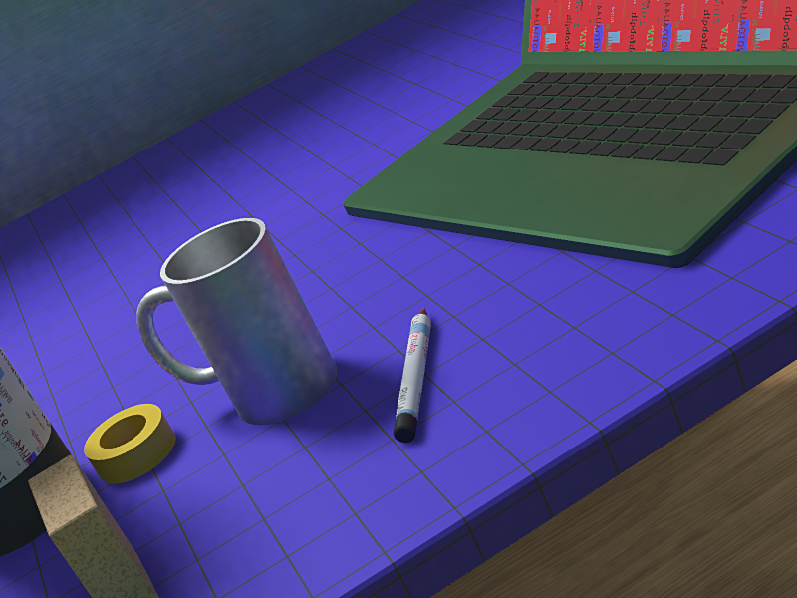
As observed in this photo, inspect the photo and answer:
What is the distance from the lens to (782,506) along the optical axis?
1513 millimetres

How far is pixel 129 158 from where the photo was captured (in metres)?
1.294

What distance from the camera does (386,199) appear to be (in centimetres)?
92.2

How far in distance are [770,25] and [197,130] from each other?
628 mm

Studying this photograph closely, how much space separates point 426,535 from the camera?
601 mm

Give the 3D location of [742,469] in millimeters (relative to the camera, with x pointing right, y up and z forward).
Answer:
(437, -217, 1593)

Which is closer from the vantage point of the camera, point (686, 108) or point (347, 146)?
point (686, 108)

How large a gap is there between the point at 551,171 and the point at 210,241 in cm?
24.4

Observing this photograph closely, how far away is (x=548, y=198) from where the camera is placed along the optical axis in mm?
821

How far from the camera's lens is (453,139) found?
0.966m

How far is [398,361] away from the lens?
74.7 centimetres

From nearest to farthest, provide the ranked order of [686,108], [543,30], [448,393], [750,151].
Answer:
[448,393] < [750,151] < [686,108] < [543,30]

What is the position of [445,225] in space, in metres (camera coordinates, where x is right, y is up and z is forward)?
(0.032, 0.050, 0.860)

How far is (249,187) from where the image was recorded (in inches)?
42.81

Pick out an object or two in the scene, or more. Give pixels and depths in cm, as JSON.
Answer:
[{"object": "box", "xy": [89, 533], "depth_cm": 59.8}]

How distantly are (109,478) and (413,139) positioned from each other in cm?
41.2

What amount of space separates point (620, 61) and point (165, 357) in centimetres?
43.0
